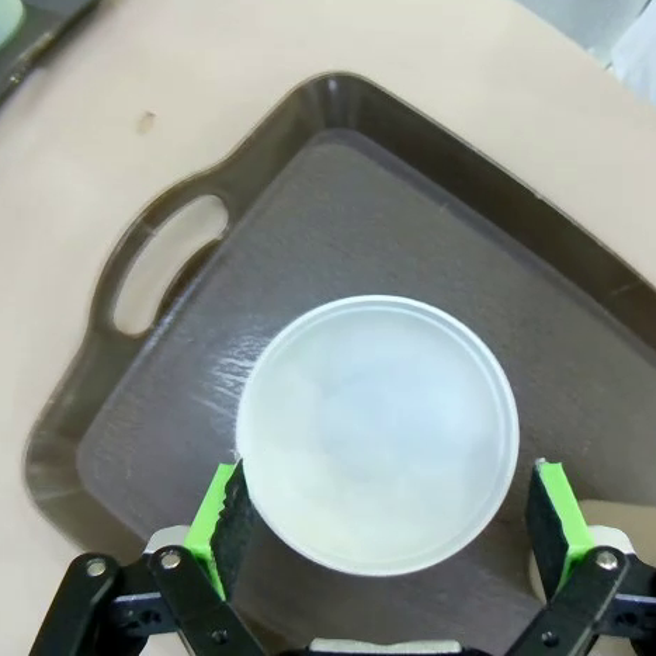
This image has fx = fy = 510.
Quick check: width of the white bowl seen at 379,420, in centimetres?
11.4
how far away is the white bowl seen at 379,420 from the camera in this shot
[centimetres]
23.1
